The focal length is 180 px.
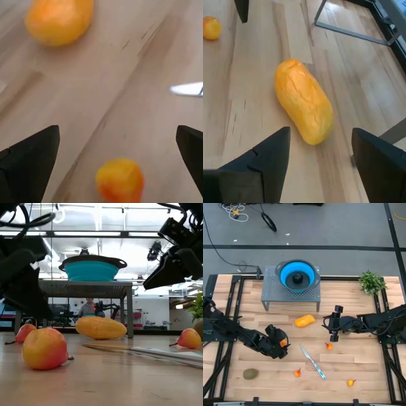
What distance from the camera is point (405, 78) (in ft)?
1.407

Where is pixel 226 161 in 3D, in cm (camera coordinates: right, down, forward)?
(-8.3, 6.4, 19.4)

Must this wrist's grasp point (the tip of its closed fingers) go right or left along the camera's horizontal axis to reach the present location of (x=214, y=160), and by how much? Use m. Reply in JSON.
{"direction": "left", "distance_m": 0.105}

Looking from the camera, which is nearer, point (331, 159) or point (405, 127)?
point (405, 127)

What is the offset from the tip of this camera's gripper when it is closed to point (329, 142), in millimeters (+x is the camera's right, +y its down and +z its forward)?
(23, 38, 144)

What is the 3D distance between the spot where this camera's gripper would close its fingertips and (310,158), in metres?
0.132

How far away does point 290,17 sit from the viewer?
1.294ft

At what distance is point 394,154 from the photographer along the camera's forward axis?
2.76 inches

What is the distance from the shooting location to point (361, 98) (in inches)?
12.95

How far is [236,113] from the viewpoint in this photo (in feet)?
0.747

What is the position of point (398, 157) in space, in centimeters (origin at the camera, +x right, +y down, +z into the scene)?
(3.5, 2.1, 6.7)

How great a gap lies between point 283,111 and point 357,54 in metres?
0.242

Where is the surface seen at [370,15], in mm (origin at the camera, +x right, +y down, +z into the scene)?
(208, -269, 568)

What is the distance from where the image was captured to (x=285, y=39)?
0.345m

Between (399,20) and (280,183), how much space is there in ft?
0.634

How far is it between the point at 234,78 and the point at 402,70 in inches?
15.25

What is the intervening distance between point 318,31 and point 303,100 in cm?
24.2

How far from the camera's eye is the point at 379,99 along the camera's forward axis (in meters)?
0.348

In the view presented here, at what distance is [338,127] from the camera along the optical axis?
27.3cm

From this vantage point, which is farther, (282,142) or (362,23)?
(362,23)

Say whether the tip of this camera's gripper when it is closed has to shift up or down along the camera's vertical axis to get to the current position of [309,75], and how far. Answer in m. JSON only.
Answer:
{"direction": "up", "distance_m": 0.053}

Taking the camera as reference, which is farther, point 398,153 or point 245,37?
point 245,37

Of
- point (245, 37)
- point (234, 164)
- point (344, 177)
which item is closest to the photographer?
point (234, 164)

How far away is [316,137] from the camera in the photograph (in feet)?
0.706

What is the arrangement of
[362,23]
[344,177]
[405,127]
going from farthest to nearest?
[362,23], [344,177], [405,127]

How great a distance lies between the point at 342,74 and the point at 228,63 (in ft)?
0.664

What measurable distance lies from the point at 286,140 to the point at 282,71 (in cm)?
15.6
